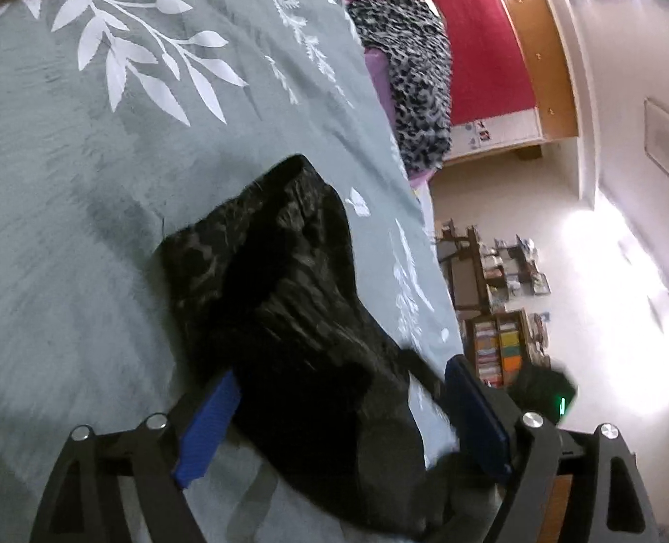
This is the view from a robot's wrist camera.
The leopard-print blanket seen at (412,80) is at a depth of 0.81 metres.
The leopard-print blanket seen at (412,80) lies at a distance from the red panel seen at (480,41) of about 2.62 metres.
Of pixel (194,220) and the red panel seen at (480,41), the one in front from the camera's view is pixel (194,220).
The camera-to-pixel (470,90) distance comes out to 2.61 metres.
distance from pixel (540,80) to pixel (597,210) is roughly 2.08 metres
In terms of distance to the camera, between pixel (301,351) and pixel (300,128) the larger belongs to pixel (300,128).
